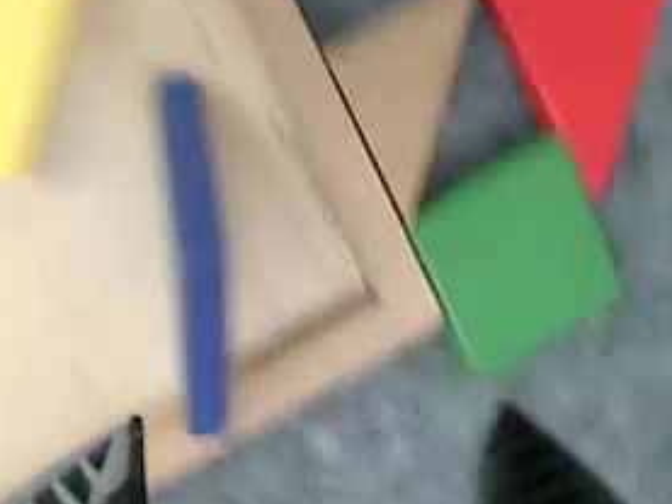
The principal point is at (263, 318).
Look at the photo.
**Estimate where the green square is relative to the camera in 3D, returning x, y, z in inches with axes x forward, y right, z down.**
(8.6, 2.0, -0.6)

